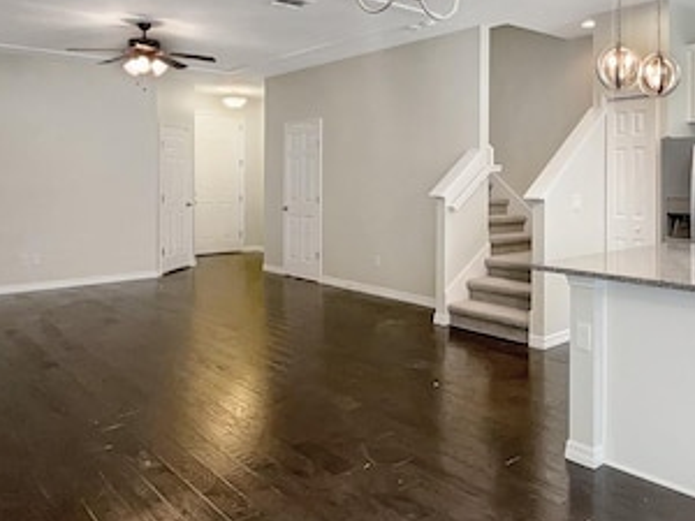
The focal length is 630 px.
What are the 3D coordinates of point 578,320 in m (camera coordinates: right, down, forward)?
(1.13, 0.29, 2.95)

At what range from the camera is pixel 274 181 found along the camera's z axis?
9.21 metres

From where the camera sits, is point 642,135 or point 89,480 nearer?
point 89,480

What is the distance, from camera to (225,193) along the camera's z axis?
38.7 ft

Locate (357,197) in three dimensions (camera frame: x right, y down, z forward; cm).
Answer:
(17, -79, 766)

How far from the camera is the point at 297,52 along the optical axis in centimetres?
730

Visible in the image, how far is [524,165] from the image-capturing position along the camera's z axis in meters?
7.22

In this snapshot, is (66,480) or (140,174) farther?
(140,174)

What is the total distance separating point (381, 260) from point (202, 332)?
2.30 meters

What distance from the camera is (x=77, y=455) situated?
137 inches

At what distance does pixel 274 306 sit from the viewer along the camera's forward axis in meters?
6.88

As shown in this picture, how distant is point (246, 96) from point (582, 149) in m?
6.98

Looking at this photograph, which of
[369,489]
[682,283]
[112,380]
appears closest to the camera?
[682,283]

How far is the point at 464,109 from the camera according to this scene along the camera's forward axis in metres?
6.16

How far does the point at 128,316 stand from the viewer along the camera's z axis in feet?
21.8

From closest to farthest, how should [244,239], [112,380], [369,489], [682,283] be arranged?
[682,283], [369,489], [112,380], [244,239]

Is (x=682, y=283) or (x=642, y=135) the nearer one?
(x=682, y=283)

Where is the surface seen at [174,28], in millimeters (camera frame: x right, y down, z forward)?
(-1648, -2310, 6364)

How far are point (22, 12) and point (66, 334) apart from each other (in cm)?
285

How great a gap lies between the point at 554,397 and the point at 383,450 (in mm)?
1226

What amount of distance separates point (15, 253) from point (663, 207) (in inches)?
279

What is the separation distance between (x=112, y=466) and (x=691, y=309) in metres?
2.76

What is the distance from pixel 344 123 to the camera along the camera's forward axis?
25.6 ft
